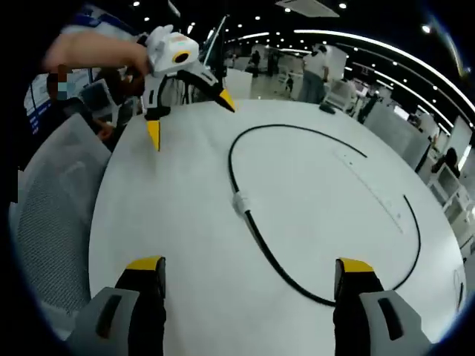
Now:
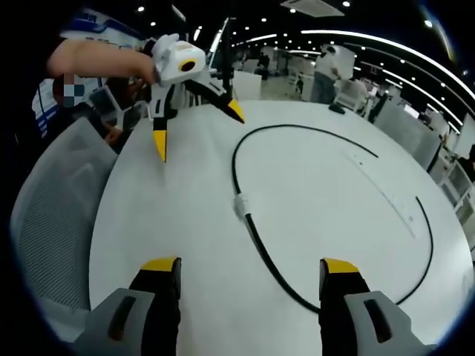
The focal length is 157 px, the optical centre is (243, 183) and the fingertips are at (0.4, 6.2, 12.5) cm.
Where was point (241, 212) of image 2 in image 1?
[240, 209]
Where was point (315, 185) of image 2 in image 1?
[308, 184]
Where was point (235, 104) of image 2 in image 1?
[226, 95]
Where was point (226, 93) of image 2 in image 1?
[218, 82]
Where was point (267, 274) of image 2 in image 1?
[270, 270]
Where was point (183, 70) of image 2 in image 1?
[177, 61]
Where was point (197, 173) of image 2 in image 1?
[193, 171]
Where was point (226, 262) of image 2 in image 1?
[228, 259]
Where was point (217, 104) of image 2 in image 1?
[208, 94]
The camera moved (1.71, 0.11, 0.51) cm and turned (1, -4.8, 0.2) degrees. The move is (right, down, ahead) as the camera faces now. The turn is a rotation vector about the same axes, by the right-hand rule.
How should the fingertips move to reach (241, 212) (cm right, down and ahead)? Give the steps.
In image 1: (240, 209)
Lens distortion: small
Corrected for the turn = (240, 209) rotated by (-1, 4.8, -0.2) degrees = (253, 212)
Shift in x = 253 - 241 = 12 px
Pixels from centre = 253 - 243 = 10 px
Depth = (focal length × move right - pixels from centre × move ahead) / shift = (157 × 1.71 - 10 × 0.51) / 12 = (268.47 - 5.1) / 12 = 263.37 / 12 = 21.9 cm
Right of the camera = (x - centre x) × depth / focal length = (241 - 243) × 21.9 / 157 = -0.3 cm
Down from the camera = (y - centre y) × depth / focal length = (212 - 183) × 21.9 / 157 = 4.0 cm
From the fingertips = (right, down, depth) - fingertips = (-0.3, 4.0, 21.9) - (0.4, 6.2, 12.5) = (-0.7, -2.2, 9.4) cm
Would the fingertips close on that exact spot? no
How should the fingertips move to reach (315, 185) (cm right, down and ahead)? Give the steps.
In image 1: (308, 184)
Lens distortion: small
Corrected for the turn = (308, 184) rotated by (-1, 4.8, -0.2) degrees = (324, 187)
Shift in x = 324 - 315 = 9 px, too small to triangulate
Depth by eye ≈ 25.9 cm
Right of the camera ≈ 12.7 cm
Down from the camera ≈ 0.3 cm
From the fingertips = (right, down, depth) - fingertips = (12.7, 0.3, 25.9) - (0.4, 6.2, 12.5) = (12.3, -5.9, 13.4) cm
Would the fingertips close on that exact spot? no
